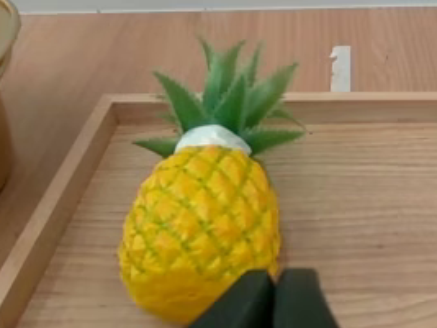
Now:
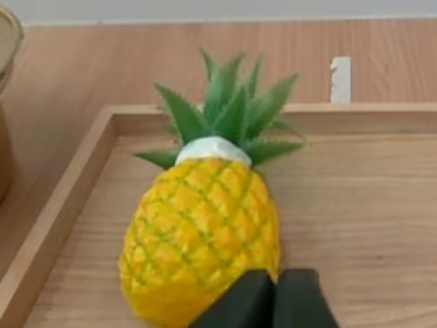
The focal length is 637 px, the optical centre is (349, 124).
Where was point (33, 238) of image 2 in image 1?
[32, 226]
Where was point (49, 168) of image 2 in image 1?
[48, 156]
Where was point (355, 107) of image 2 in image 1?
[356, 96]
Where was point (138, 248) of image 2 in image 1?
[137, 236]
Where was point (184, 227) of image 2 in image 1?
[183, 215]
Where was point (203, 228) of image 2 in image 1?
[203, 216]
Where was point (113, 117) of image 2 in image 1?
[113, 105]
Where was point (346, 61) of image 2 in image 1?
[346, 50]
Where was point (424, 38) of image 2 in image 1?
[425, 27]
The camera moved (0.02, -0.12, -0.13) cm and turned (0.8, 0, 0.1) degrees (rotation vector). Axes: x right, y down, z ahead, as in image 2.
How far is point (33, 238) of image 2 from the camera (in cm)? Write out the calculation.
In image 1: (32, 226)
Lens distortion: small
Without the rotation = (32, 226) rotated by (-0.8, 0, -0.1) degrees = (31, 236)
Disparity in x = 31 − 33 = -2 px, too small to triangulate
Depth ≈ 27.0 cm
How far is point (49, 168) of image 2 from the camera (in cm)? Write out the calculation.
In image 1: (48, 156)
Lens distortion: small
Without the rotation = (48, 156) rotated by (-0.8, 0, -0.1) degrees = (48, 165)
Disparity in y = 165 − 168 = -3 px, too small to triangulate
Depth ≈ 34.8 cm
